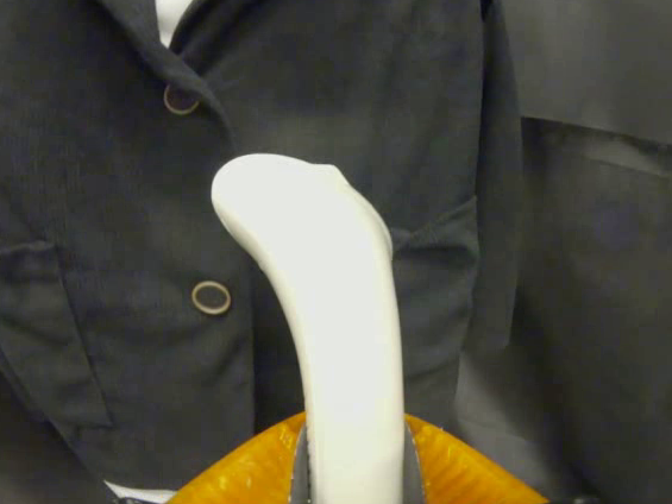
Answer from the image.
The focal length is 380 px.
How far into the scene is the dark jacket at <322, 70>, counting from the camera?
around 0.188 metres
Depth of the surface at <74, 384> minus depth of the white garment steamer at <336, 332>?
around 0.080 metres
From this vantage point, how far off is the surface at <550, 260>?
around 0.495 metres
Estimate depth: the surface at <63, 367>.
around 0.194 metres
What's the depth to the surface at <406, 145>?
around 0.214 metres
